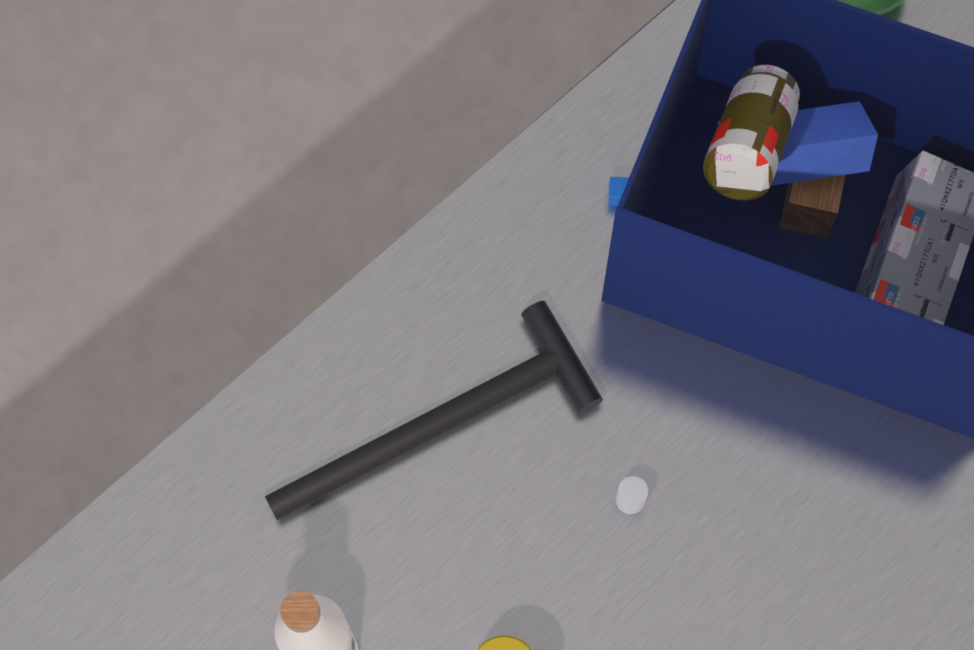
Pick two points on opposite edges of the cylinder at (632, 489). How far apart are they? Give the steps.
True span ≈ 3.4 cm
Opposite edges: (626, 513), (636, 477)
Apparent span = √((636 − 626)² + (513 − 477)²) = 37 px
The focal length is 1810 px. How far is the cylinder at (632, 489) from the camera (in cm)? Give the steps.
Distance = focal length × true span / apparent span = 1810 × 3.4 / 37 = 166.3 cm
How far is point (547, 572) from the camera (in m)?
1.650
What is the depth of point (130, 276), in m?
2.470
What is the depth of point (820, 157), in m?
1.667
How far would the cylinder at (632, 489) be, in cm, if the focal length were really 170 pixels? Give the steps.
Distance = focal length × true span / apparent span = 170 × 3.4 / 37 = 15.6 cm
